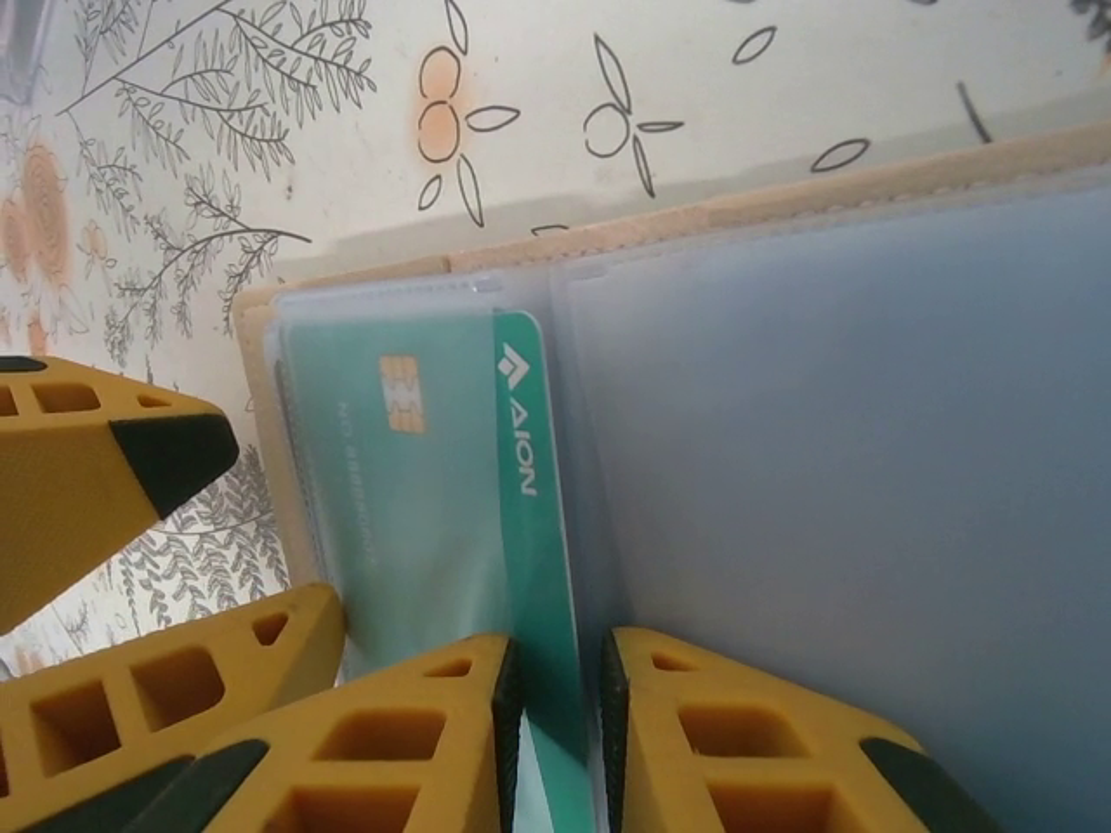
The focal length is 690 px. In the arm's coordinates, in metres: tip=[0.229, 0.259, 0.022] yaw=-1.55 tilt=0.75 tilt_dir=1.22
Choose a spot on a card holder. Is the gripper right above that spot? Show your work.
Card holder: at (792, 321)
Spot straight below the gripper: (561, 664)
Error right in the image: about 0.026 m
Error up in the image: about 0.047 m
Image right, in the arm's axes = (cos(yaw), sin(yaw)) = (cos(-1.55), sin(-1.55)) = (0.021, -1.000)
Image up, in the arm's axes = (-sin(yaw), cos(yaw)) = (1.000, 0.021)
Move = error right * image right + error up * image up = 0.026 * (0.021, -1.000) + 0.047 * (1.000, 0.021) = (0.048, -0.025) m
New position = tip + move = (0.229, 0.259) + (0.048, -0.025) = (0.277, 0.234) m
Length of the move = sqrt(0.048^2 + (-0.025)^2) = 0.054 m
Lined up (within 0.02 m)? 0.054 >= 0.02, so no
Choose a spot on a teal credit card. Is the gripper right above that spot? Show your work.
Teal credit card: at (436, 523)
Spot straight below the gripper: (561, 664)
Error right in the image: about -0.024 m
Error up in the image: about 0.015 m
Image right, in the arm's axes = (cos(yaw), sin(yaw)) = (cos(-1.55), sin(-1.55)) = (0.021, -1.000)
Image up, in the arm's axes = (-sin(yaw), cos(yaw)) = (1.000, 0.021)
Move = error right * image right + error up * image up = -0.024 * (0.021, -1.000) + 0.015 * (1.000, 0.021) = (0.014, 0.024) m
New position = tip + move = (0.229, 0.259) + (0.014, 0.024) = (0.243, 0.283) m
Length of the move = sqrt(0.014^2 + 0.024^2) = 0.028 m
Lined up (within 0.02 m)? 0.028 >= 0.02, so no
